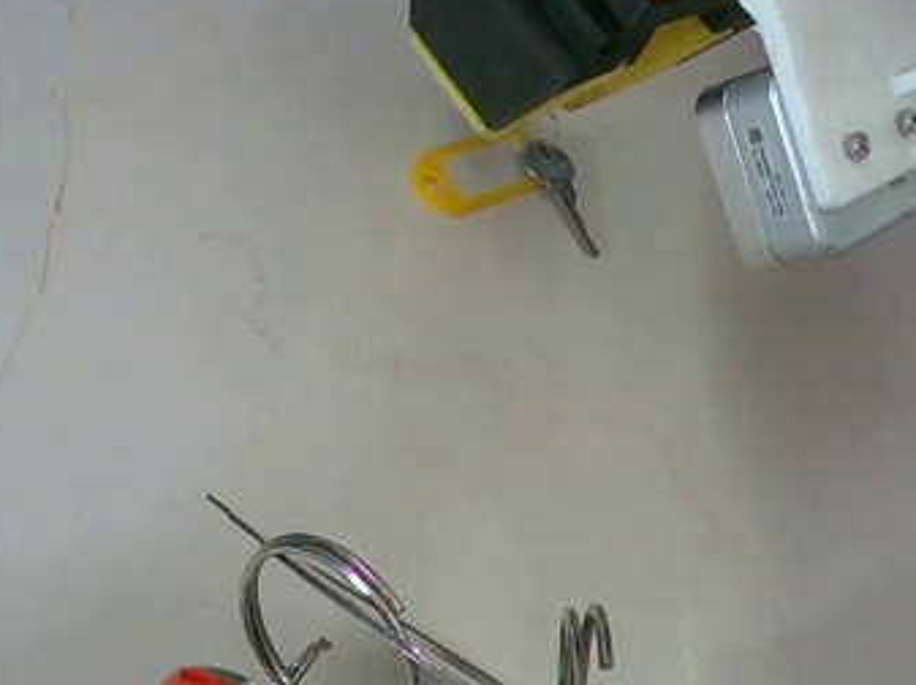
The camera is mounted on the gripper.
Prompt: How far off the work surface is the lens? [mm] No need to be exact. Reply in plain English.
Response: The camera is at 228 mm.

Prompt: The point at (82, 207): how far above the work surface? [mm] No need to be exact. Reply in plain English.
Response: Its height is 0 mm.

